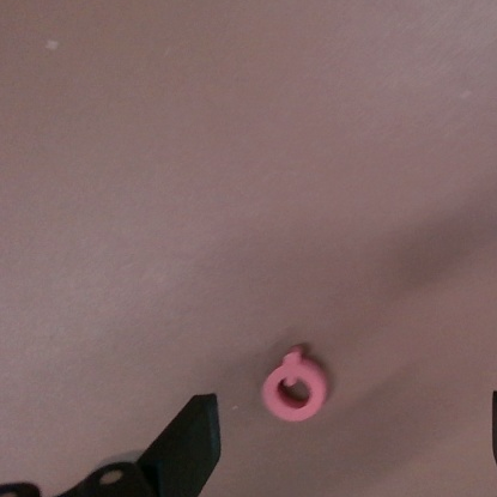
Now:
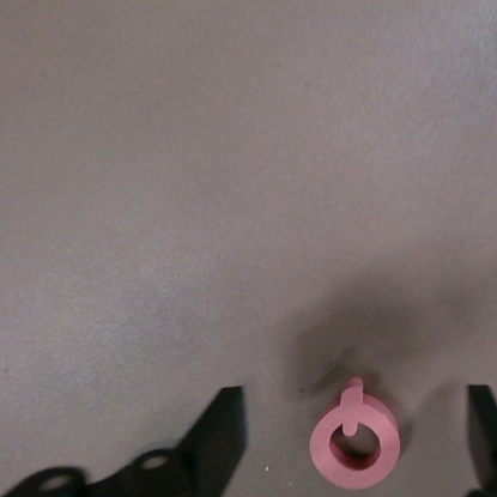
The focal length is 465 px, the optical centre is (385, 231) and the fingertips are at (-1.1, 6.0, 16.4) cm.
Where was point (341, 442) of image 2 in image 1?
[284, 389]
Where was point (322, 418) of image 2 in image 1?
[271, 374]
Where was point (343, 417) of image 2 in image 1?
[285, 373]
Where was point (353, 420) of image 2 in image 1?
[293, 375]
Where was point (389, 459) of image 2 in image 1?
[319, 400]
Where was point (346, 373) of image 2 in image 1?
[288, 343]
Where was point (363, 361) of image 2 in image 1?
[300, 335]
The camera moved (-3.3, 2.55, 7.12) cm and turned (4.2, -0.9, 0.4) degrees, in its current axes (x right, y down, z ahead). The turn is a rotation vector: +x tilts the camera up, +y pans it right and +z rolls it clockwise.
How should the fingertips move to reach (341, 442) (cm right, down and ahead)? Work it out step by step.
Same point in image 1: (284, 389)
Lens distortion: small
Without the rotation = (284, 389) rotated by (-4.2, 0.9, -0.4) degrees = (290, 428)
Disparity in x = 290 − 341 = -51 px
Pixels from centre = 290 − 385 = -95 px
Depth = (focal length × move right − pixels from centre × move ahead) ÷ disparity = (465 × (-3.3) − (-95) × 7.12) ÷ (-51) = (-1534.5 − (-676.4)) ÷ (-51) = -858.1 ÷ (-51) = 16.8 cm
Right of the camera = (x − centre x) × depth ÷ focal length = (341 − 385) × 16.8 ÷ 465 = -1.6 cm
Down from the camera = (y − centre y) × depth ÷ focal length = (442 − 231) × 16.8 ÷ 465 = 7.6 cm
From the fingertips = (right, down, depth) − fingertips = (-1.6, 7.6, 16.8) − (-1.1, 6.0, 16.4) = (-0.5, 1.6, 0.4) cm
If I closed now, would that point be between the fingertips? maybe
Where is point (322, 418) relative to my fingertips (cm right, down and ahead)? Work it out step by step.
Same point in image 1: (271, 374)
Lens distortion: small
Without the rotation = (271, 374) rotated by (-4.2, 0.9, -0.4) degrees = (277, 412)
Disparity in x = 277 − 322 = -45 px
Pixels from centre = 277 − 385 = -108 px
Depth = (focal length × move right − pixels from centre × move ahead) ÷ disparity = (465 × (-3.3) − (-108) × 7.12) ÷ (-45) = (-1534.5 − (-768.96)) ÷ (-45) = -765.54 ÷ (-45) = 17.0 cm
Right of the camera = (x − centre x) × depth ÷ focal length = (322 − 385) × 17.0 ÷ 465 = -2.3 cm
Down from the camera = (y − centre y) × depth ÷ focal length = (418 − 231) × 17.0 ÷ 465 = 6.8 cm
From the fingertips = (right, down, depth) − fingertips = (-2.3, 6.8, 17.0) − (-1.1, 6.0, 16.4) = (-1.2, 0.8, 0.6) cm
If I closed now, would that point be between the fingertips? yes
